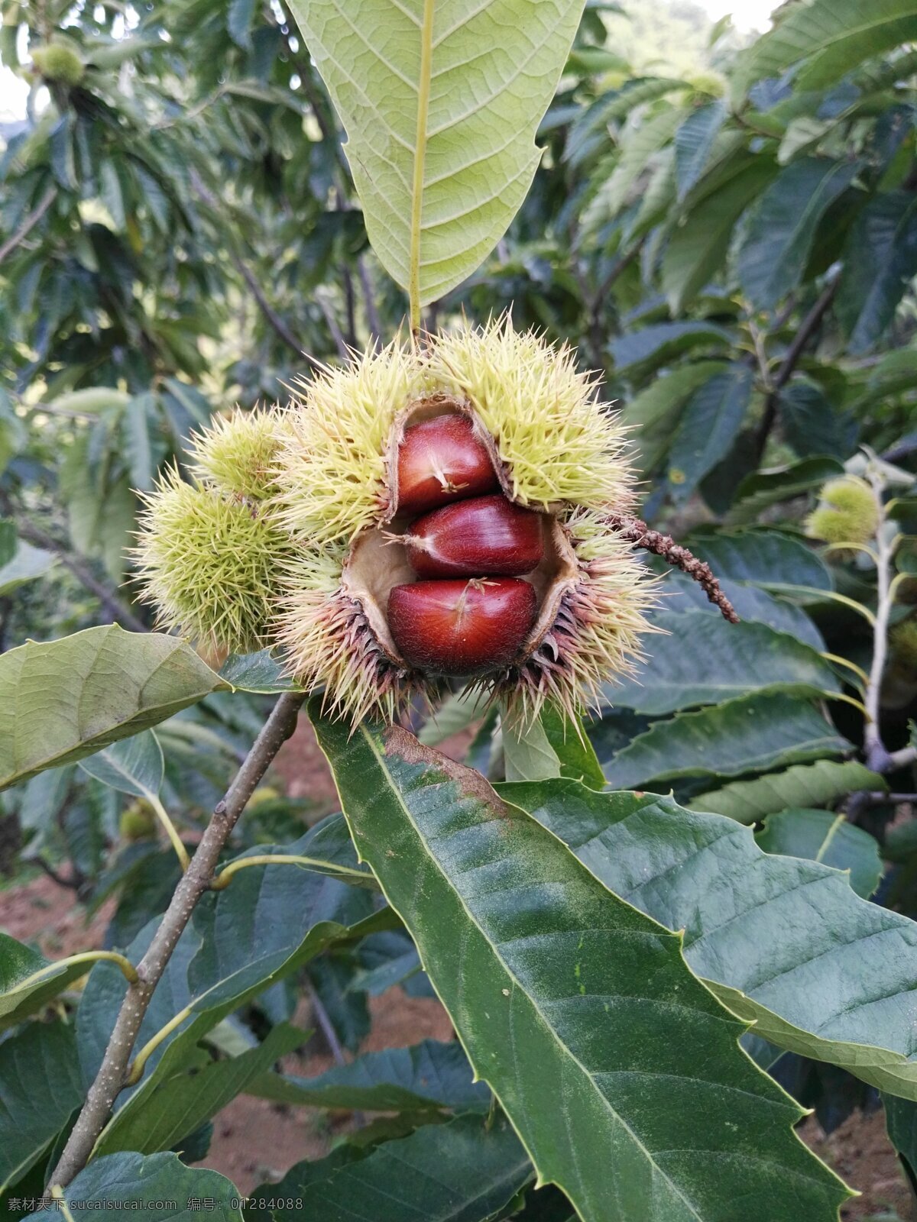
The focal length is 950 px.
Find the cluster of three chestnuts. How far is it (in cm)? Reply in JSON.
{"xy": [461, 555], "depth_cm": 18.4}
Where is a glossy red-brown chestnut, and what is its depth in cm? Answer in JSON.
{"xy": [461, 623], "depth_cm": 17.8}
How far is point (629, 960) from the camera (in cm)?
16.0
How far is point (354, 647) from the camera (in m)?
0.187
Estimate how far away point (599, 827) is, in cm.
18.9
